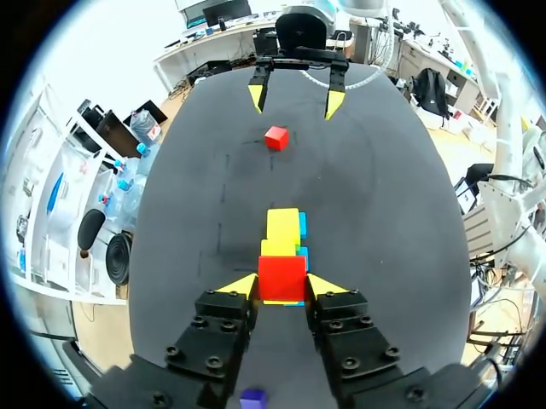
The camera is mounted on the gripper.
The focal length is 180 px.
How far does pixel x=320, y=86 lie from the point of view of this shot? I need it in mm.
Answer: 391mm
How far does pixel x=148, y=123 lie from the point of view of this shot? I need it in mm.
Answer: 1332mm
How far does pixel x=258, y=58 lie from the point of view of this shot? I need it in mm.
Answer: 199mm
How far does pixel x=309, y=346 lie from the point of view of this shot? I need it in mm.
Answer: 191mm
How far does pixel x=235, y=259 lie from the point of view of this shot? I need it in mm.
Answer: 251mm
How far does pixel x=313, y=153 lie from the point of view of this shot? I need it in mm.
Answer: 306mm
